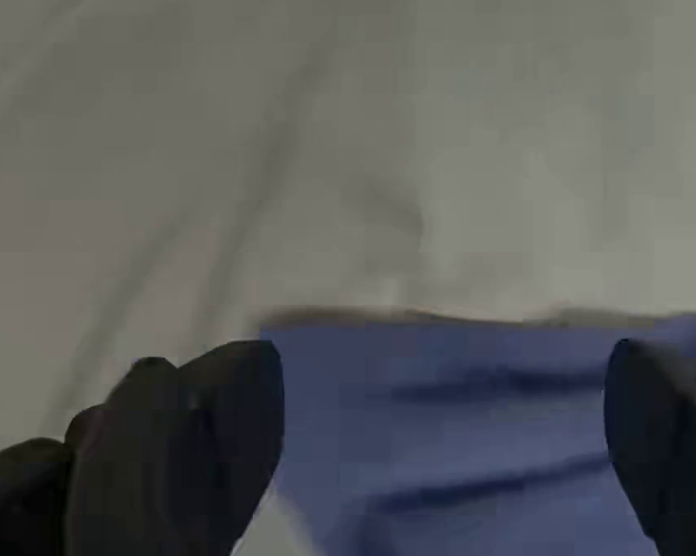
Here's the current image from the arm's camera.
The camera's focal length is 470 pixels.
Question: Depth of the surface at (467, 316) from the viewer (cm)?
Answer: Roughly 17.4 centimeters.

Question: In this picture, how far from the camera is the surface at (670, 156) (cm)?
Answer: Estimated at 19.8 centimeters.

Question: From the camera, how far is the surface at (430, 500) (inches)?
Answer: Roughly 6.3 inches from the viewpoint.

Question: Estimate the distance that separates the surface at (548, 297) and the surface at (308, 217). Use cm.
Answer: approx 10.0 centimeters

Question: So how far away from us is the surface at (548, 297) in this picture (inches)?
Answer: Looks like 7.0 inches.

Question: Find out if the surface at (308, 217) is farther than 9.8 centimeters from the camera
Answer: yes

